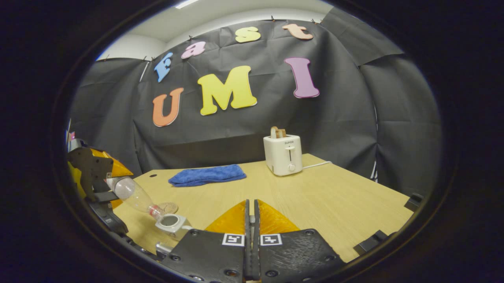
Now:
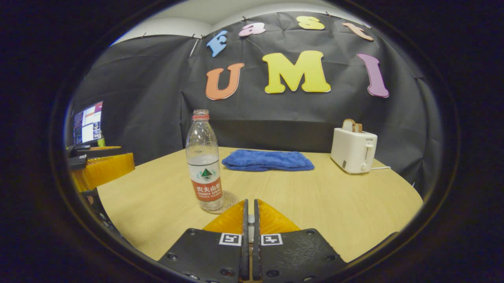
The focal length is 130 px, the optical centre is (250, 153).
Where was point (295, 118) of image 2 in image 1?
[229, 134]
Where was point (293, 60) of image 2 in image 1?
[223, 79]
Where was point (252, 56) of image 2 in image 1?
[190, 80]
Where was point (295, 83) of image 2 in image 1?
[225, 102]
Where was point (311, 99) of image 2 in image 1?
[240, 114]
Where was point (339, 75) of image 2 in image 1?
[265, 85]
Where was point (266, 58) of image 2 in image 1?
[200, 81]
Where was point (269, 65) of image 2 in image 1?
[202, 88]
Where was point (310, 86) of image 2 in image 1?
[238, 103]
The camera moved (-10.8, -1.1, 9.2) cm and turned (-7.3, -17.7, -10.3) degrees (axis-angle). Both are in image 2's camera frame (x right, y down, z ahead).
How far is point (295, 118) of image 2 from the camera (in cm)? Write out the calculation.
Match in image 1: (229, 134)
Lens distortion: too large to triangulate
Estimated depth: about 66.8 cm
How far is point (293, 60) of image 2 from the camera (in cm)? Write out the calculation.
Match in image 1: (223, 79)
Lens distortion: too large to triangulate
Estimated depth: about 54.9 cm
